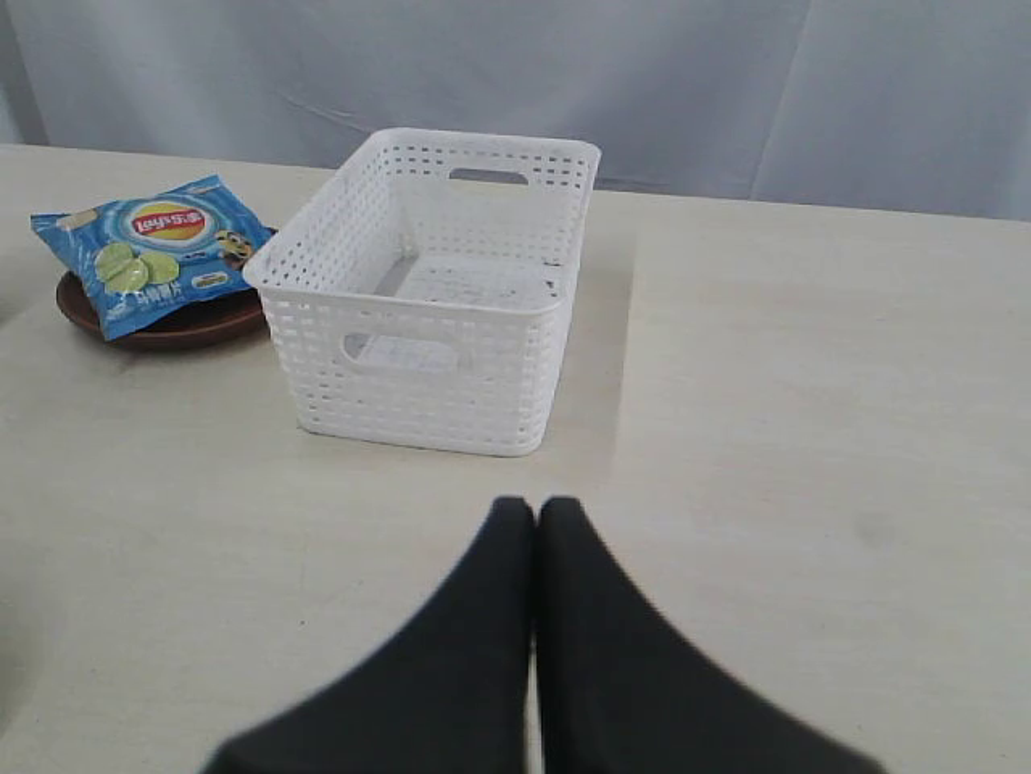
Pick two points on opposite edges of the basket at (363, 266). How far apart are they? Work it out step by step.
Physical size ≈ 14.7 cm
Opposite edges: (249, 262), (572, 303)
Size in pixels = sqrt((572 - 249)^2 + (303 - 262)^2) = 326 px
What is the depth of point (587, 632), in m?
0.078
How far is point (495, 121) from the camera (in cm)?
100.5
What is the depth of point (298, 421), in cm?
40.5
